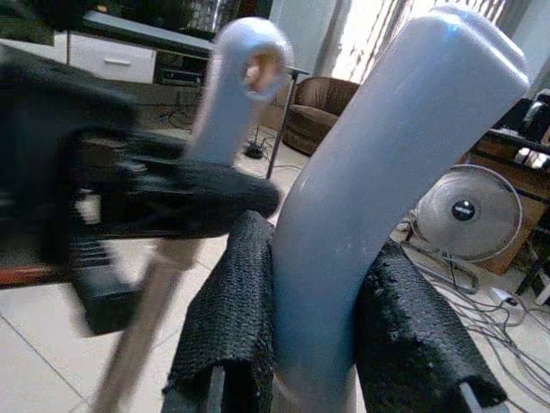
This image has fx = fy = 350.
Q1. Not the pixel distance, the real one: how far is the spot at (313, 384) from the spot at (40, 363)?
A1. Roughly 918 millimeters

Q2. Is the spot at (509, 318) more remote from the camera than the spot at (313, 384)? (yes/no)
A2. Yes

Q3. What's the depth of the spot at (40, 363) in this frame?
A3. Roughly 762 millimeters

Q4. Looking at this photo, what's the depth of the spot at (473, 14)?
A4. Roughly 64 millimeters

